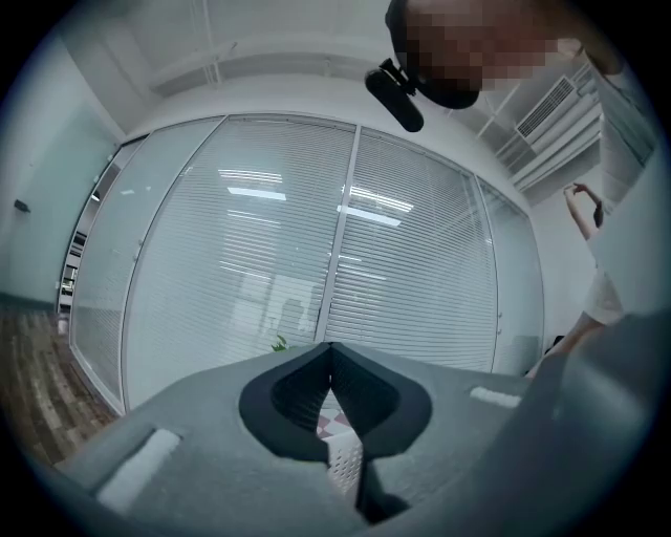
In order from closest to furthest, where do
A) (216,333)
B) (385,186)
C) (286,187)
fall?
1. (216,333)
2. (286,187)
3. (385,186)

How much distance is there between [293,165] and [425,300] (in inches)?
40.06

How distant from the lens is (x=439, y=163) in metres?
1.019

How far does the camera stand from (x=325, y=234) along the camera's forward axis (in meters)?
0.719

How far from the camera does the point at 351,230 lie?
2.442 ft

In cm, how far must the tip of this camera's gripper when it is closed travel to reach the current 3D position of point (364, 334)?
58.5

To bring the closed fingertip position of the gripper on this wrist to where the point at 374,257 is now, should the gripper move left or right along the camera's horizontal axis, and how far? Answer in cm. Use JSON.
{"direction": "right", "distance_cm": 17.7}

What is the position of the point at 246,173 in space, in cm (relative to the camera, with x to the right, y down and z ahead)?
(-49.9, -52.9, 74.9)

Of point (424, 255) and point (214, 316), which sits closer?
point (214, 316)

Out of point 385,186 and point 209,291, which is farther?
point 385,186

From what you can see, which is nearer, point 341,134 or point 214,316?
point 214,316

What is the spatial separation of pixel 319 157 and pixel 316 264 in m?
0.668

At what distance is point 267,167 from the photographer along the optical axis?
2.547ft

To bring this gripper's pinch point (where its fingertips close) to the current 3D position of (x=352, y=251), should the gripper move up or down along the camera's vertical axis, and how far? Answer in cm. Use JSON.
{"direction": "up", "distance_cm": 12.6}

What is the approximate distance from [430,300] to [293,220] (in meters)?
0.773

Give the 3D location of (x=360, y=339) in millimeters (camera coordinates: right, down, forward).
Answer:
(104, 306, 628)

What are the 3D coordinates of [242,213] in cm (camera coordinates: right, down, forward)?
(-45.4, -26.3, 68.9)

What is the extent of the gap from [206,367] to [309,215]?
84.3 centimetres

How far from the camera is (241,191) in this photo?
2.355 feet

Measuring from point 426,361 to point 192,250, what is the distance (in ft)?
4.093

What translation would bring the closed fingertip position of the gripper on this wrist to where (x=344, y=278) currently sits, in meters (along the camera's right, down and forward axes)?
(0.031, -0.003, 0.573)

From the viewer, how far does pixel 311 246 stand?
27.39 inches

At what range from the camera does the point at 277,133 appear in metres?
0.864

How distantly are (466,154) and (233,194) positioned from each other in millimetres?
2077

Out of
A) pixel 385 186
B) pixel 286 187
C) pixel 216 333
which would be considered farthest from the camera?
pixel 385 186

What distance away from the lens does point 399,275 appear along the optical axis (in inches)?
28.32

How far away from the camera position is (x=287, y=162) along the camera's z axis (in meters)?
0.802
